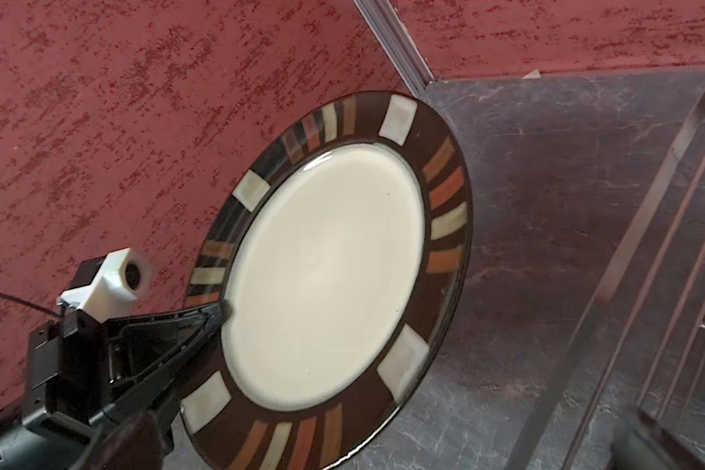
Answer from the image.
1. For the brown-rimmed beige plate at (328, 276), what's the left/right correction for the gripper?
Left 3.2cm
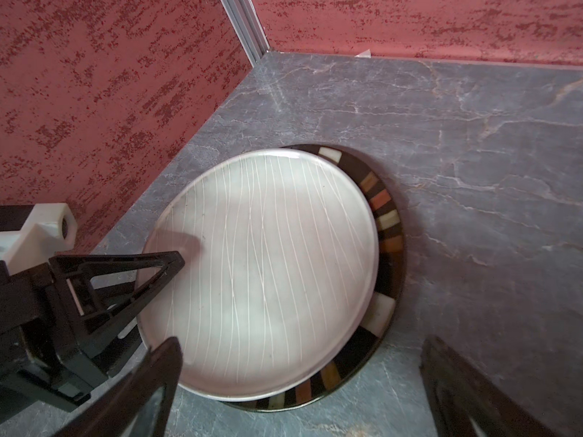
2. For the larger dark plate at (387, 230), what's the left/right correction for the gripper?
Right 7.0cm
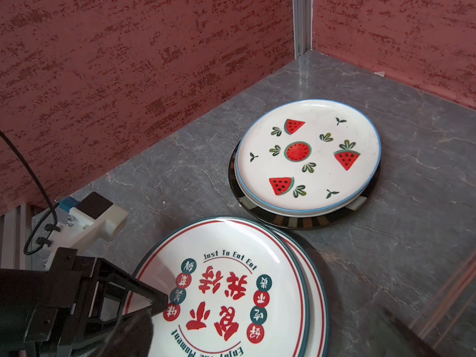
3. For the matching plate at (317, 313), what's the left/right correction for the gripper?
Right 5.8cm
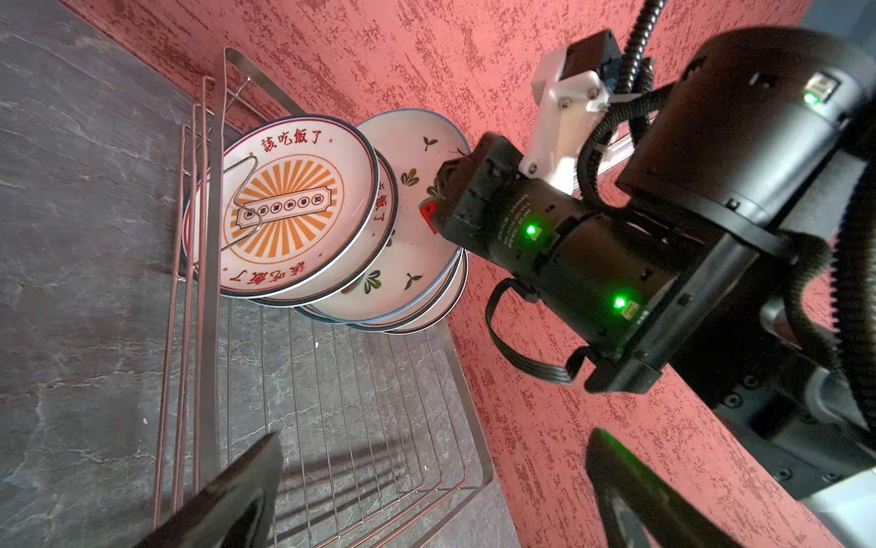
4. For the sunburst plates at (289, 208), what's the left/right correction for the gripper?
Left 12.7cm
